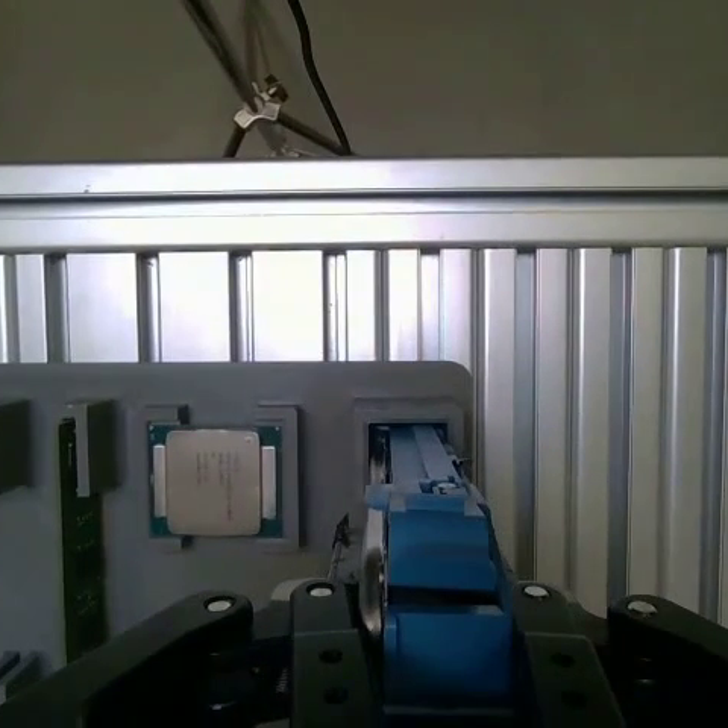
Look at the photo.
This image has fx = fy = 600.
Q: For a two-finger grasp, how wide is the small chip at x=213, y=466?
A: It's about 0.038 m across.
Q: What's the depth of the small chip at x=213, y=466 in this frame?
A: Approximately 0.231 m.
